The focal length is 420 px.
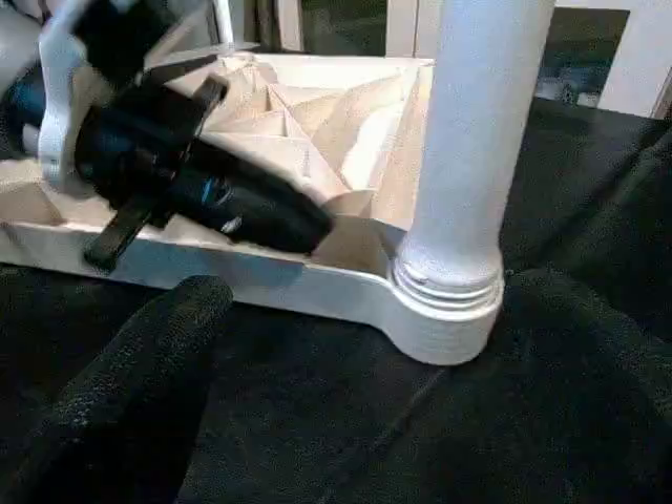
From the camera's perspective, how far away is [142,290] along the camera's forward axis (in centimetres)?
29.8

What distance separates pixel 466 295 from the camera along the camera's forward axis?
0.22 m

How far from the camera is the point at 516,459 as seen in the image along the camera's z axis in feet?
0.64

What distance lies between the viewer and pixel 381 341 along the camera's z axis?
0.842ft

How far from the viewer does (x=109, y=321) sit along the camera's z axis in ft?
0.90

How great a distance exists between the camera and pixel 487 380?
0.23 meters

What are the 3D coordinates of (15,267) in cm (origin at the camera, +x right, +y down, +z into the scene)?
(-25.6, 1.0, 32.4)

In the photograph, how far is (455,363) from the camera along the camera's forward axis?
0.24 m

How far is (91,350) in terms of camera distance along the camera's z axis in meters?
0.25

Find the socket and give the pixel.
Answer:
(445, 305)
